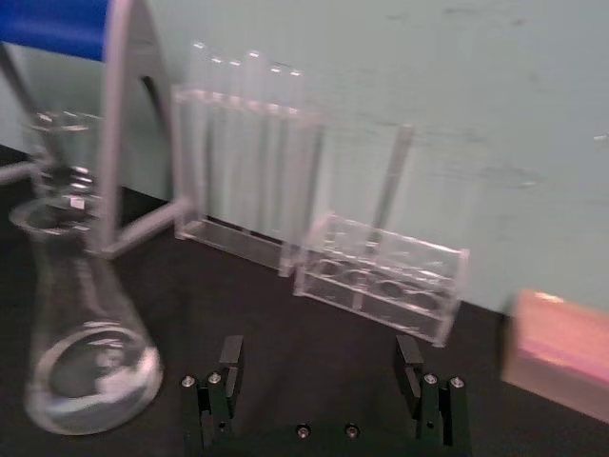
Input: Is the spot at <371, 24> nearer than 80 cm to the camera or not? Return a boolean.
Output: true
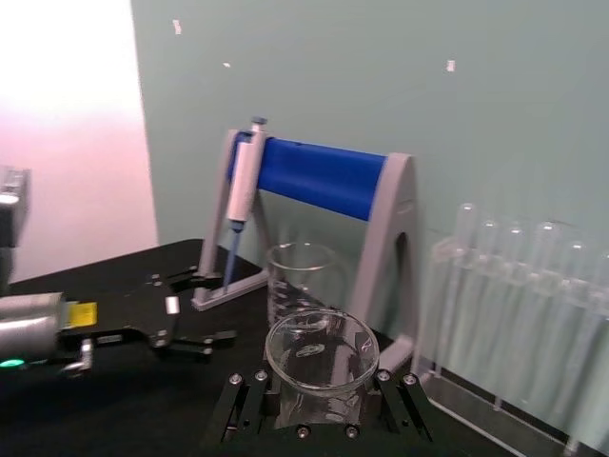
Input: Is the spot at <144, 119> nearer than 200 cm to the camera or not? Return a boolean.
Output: true
